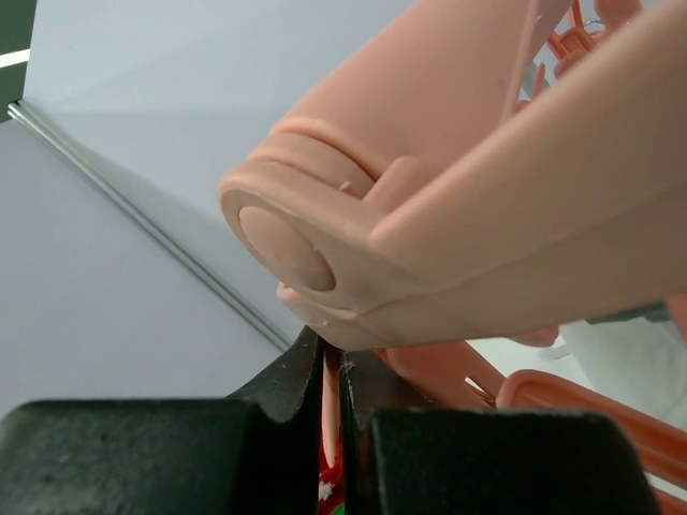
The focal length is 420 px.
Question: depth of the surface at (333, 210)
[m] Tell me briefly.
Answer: Seen from the camera, the surface at (333, 210) lies at a depth of 0.060 m.

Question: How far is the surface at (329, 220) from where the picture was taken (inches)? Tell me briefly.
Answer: The z-distance from the camera to the surface at (329, 220) is 2.4 in.

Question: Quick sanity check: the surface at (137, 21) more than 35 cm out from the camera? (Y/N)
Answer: Y.

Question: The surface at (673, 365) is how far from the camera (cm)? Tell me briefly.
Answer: Relative to the camera, the surface at (673, 365) sits at a depth of 44.5 cm.

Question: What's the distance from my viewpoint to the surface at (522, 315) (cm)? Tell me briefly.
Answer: From where the picture was taken, the surface at (522, 315) is about 6.4 cm away.

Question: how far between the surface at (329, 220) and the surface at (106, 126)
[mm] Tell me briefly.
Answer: Taking depth into account, the surface at (329, 220) and the surface at (106, 126) are 957 mm apart.

